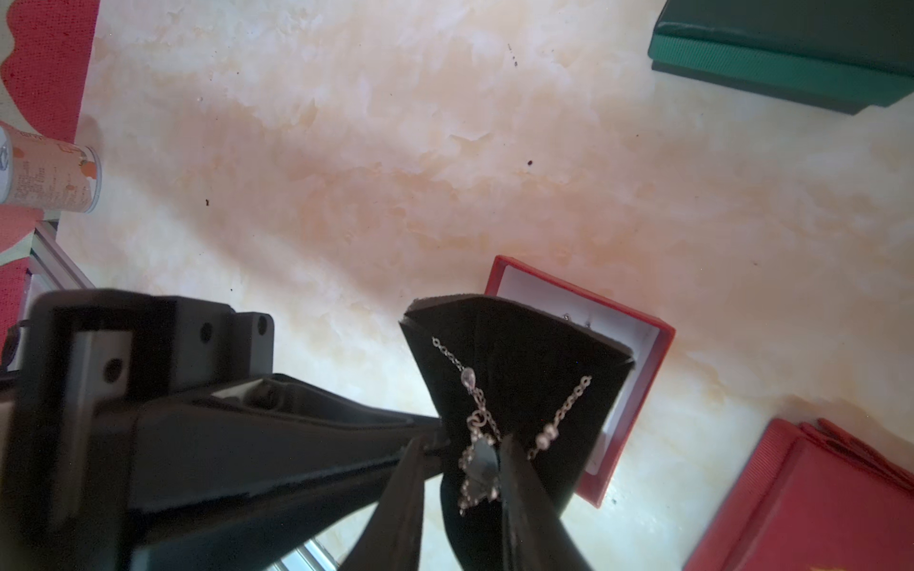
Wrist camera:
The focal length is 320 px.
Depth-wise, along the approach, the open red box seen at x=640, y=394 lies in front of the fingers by 51 mm.
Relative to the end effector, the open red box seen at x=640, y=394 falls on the right.
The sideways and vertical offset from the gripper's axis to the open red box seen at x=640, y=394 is 86 mm to the right and 28 mm down.
